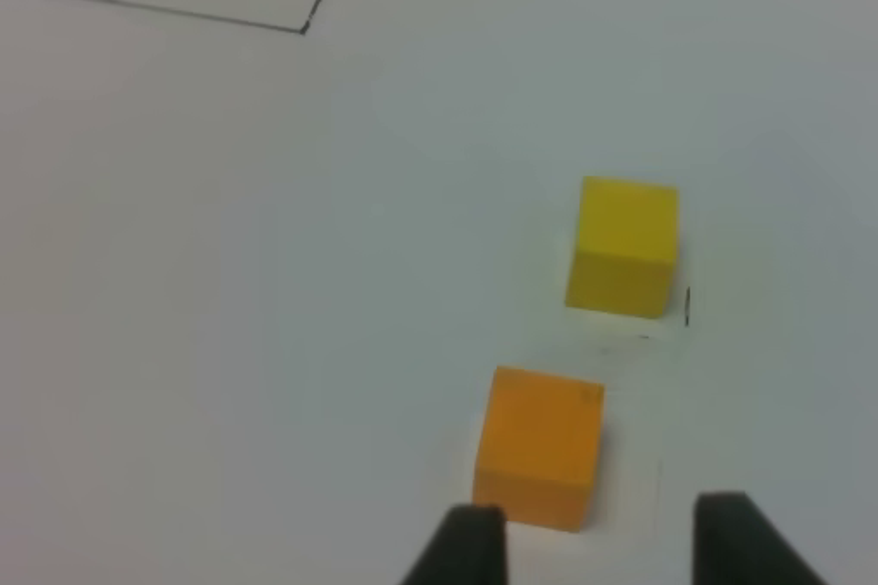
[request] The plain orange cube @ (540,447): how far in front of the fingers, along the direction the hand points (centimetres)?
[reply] 20.6 centimetres
